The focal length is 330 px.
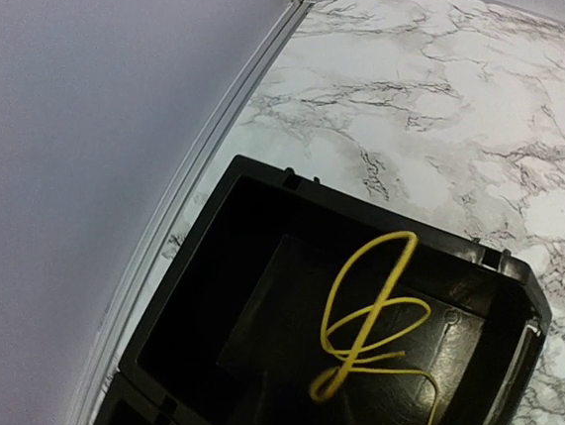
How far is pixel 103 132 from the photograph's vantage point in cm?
24.2

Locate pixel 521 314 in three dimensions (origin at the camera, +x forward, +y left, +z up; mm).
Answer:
(127, -114, -49)

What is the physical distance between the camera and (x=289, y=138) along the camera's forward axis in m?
0.257

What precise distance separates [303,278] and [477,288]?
0.106 meters

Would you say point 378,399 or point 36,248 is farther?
point 36,248

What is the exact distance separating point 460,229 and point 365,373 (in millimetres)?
108

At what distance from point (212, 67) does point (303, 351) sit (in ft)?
0.942

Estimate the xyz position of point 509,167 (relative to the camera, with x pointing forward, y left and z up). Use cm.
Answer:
(19.8, -16.0, 3.2)

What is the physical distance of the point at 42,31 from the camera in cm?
16.5

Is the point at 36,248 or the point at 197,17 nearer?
the point at 36,248

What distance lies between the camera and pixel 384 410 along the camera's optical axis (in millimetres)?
163

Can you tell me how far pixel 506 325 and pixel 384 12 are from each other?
1.015ft

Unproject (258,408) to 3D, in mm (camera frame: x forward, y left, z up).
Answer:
(75, 7, -50)

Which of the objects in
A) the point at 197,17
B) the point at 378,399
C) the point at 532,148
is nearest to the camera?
the point at 378,399

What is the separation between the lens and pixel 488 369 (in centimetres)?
13.6

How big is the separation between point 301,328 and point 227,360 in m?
0.053

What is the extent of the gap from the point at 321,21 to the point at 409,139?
17.7 cm

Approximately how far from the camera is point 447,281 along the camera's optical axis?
14.4cm

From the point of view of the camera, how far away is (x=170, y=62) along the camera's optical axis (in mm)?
278

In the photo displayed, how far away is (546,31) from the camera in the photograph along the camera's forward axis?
235mm

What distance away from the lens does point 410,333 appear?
17.6 cm

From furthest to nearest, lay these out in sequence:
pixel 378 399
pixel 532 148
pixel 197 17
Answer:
pixel 197 17
pixel 532 148
pixel 378 399
